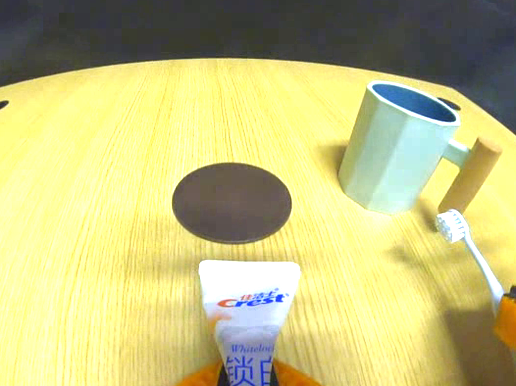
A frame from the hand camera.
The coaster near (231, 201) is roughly 3 inches across.
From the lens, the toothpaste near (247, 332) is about 5 inches away.
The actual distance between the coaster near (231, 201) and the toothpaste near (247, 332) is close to 5 inches.
